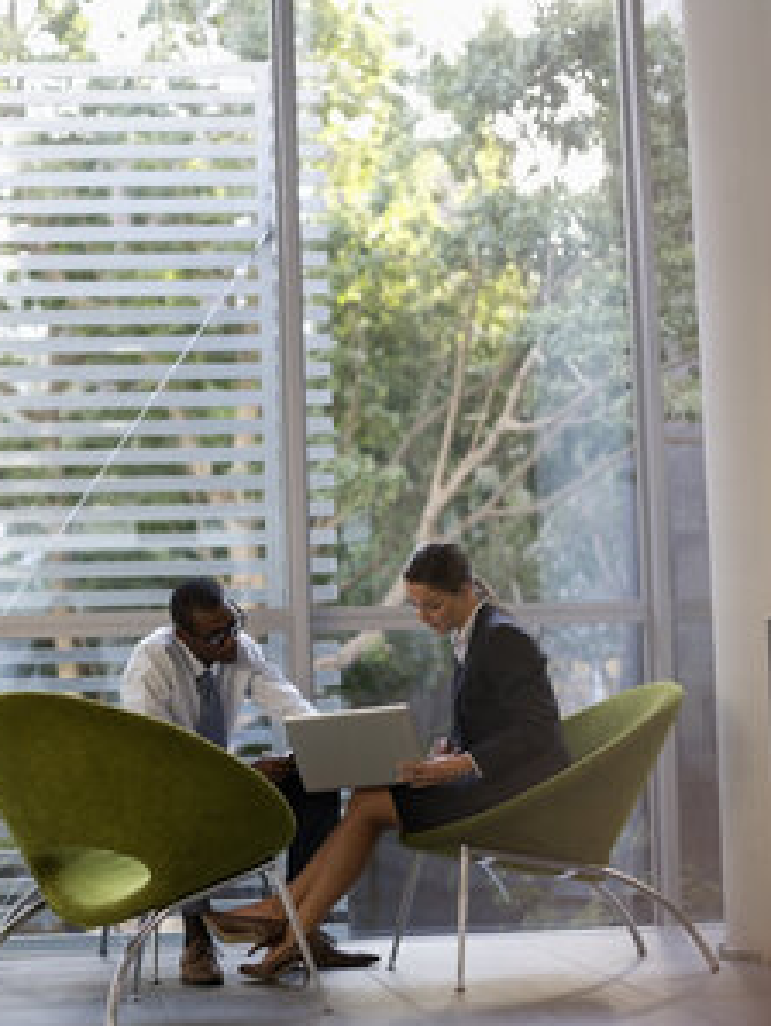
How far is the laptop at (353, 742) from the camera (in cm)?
562.1
